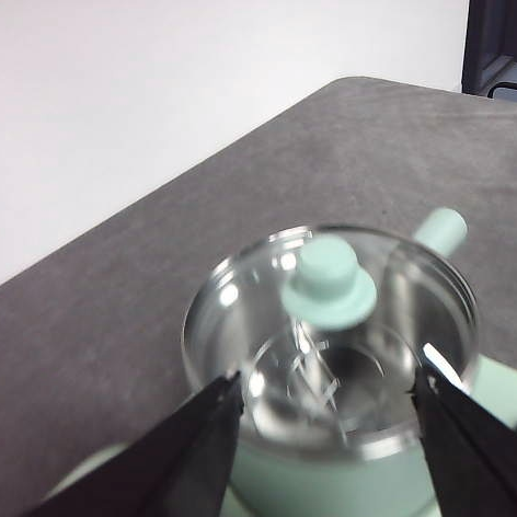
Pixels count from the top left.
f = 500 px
Check the distance from my fingertips to the lid near column 328, row 287. -> Approx. 12.0 cm.
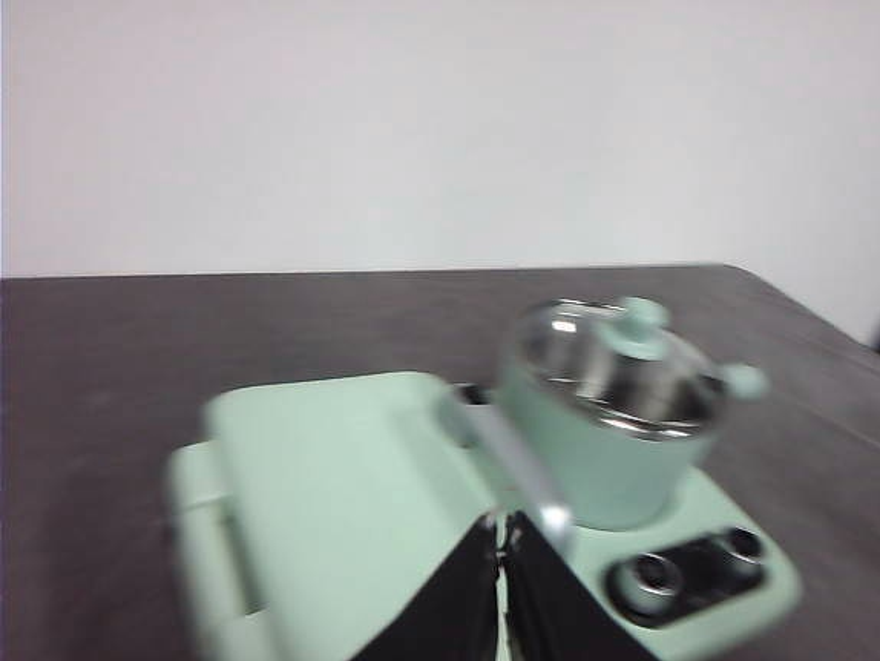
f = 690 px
Check the distance from my fingertips to the steamer near column 614, row 422. -> Approx. 30.6 cm.
